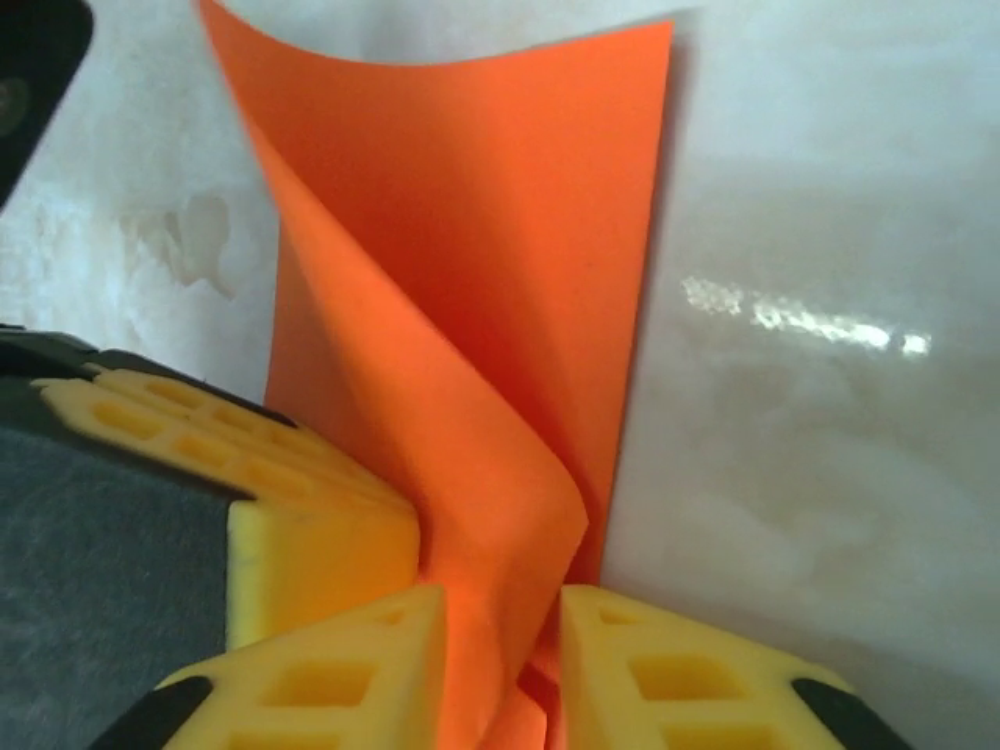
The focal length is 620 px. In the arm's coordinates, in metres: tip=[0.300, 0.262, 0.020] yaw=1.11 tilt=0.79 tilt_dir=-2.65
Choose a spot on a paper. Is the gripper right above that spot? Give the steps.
Paper: at (471, 282)
Going straight down, the gripper lands at: (525, 603)
Gap right in the image: about -0.010 m
Gap up in the image: about 0.051 m
Image right, in the arm's axes = (cos(yaw), sin(yaw)) = (cos(1.11), sin(1.11)) = (0.445, 0.896)
Image up, in the arm's axes = (-sin(yaw), cos(yaw)) = (-0.896, 0.445)
Move = gap right * image right + gap up * image up = -0.010 * (0.445, 0.896) + 0.051 * (-0.896, 0.445) = (-0.050, 0.014) m
New position = tip + move = (0.300, 0.262) + (-0.050, 0.014) = (0.250, 0.276) m
Distance to move = sqrt((-0.050)^2 + 0.014^2) = 0.052 m
Lined up (within 0.02 m)? 0.052 >= 0.02, so no
